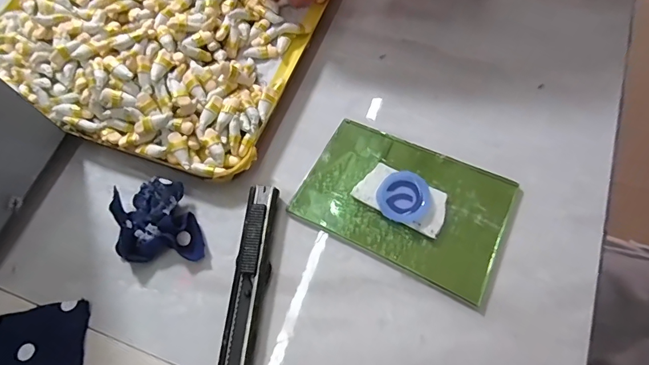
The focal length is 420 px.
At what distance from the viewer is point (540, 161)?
229 millimetres

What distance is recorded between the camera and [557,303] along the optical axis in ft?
0.661

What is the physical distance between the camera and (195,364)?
0.652ft

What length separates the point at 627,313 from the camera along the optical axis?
0.342m

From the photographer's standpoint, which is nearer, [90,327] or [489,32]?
[90,327]

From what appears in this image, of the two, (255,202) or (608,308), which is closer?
(255,202)

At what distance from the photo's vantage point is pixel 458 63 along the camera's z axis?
258 mm

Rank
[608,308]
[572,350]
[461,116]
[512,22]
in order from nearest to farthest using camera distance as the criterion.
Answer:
[572,350] < [461,116] < [512,22] < [608,308]

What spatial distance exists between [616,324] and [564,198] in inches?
7.72

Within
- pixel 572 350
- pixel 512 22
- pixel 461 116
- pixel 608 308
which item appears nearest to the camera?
pixel 572 350

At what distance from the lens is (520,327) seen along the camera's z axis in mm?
198

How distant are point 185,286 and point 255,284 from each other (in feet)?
0.124

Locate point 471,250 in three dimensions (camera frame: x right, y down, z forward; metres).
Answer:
(0.073, 0.034, 0.209)

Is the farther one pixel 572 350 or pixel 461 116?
pixel 461 116

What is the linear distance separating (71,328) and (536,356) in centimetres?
22.2

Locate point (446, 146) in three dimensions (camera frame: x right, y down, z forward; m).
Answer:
(0.068, -0.020, 0.233)

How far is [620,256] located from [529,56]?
0.223m

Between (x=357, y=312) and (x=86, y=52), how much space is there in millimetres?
205

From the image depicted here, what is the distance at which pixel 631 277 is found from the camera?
0.350 m

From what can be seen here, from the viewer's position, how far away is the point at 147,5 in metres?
0.258

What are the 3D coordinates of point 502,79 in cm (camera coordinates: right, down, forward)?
(10.7, -6.2, 25.1)

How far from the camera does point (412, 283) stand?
8.21 inches

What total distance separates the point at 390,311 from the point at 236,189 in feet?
0.341
